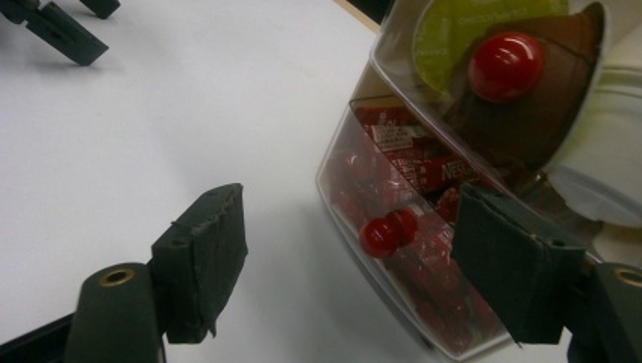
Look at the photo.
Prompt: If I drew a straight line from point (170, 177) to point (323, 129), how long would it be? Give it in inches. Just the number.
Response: 5.1

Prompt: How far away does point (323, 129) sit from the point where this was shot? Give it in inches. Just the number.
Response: 11.0

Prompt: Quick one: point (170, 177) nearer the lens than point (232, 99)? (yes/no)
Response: Yes.

